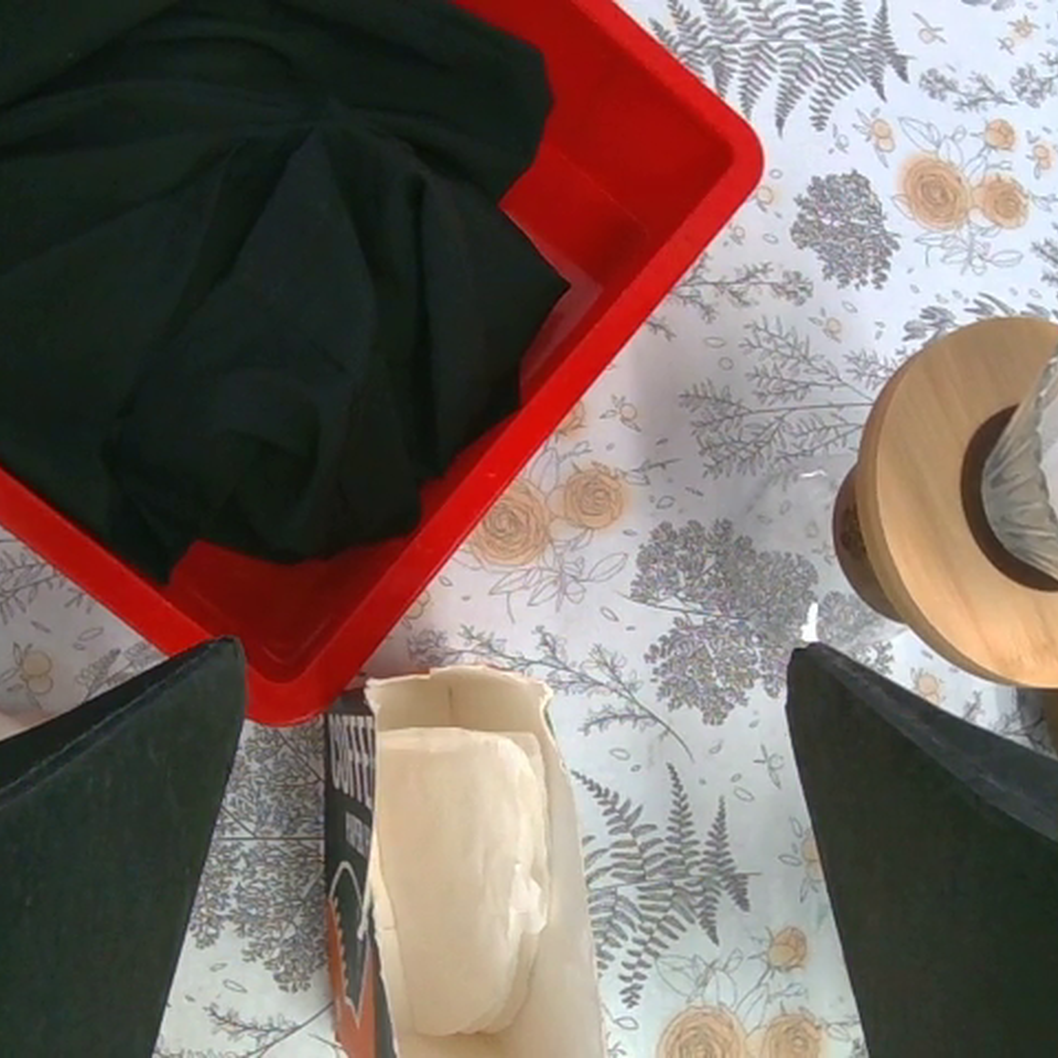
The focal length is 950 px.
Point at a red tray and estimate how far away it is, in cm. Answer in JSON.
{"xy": [633, 188], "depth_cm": 42.0}
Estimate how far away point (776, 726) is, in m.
0.42
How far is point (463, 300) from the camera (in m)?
0.35
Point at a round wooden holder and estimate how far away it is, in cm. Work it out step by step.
Position in the image: (1017, 627)
Opposite edges: (922, 348), (1024, 686)
Apparent span = sqrt((1024 - 922)**2 + (686 - 348)**2) = 353 px
Physical span ~ 10.9 cm
Distance from the camera = focal length * physical span / apparent span = 950 * 10.9 / 353 = 29.3 cm
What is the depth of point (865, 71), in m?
0.49
